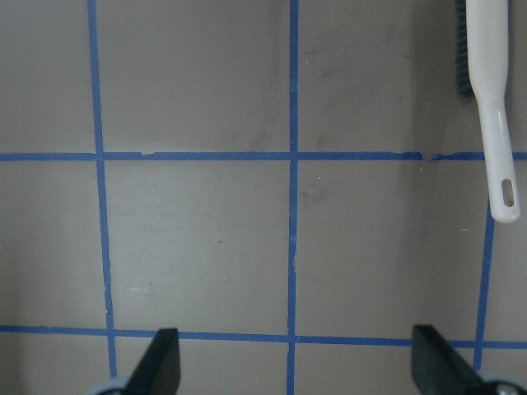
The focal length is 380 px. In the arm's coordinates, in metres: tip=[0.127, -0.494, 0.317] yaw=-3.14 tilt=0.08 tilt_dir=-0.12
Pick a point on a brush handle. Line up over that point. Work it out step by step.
Brush handle: pixel (487, 16)
Where the gripper would land: (295, 222)
Error right in the picture: about 0.192 m
Error up in the picture: about 0.218 m
Picture right, in the arm's axes = (cos(yaw), sin(yaw)) = (cos(-3.14), sin(-3.14)) = (-1.000, -0.002)
Picture up, in the arm's axes = (-sin(yaw), cos(yaw)) = (0.002, -1.000)
Move = error right * picture right + error up * picture up = 0.192 * (-1.000, -0.002) + 0.218 * (0.002, -1.000) = (-0.192, -0.218) m
Target = tip + move = (0.127, -0.494) + (-0.192, -0.218) = (-0.065, -0.712) m
Length of the move = sqrt((-0.192)^2 + (-0.218)^2) = 0.290 m
Lined up to begin with (within 0.02 m)? 0.290 >= 0.02, so no
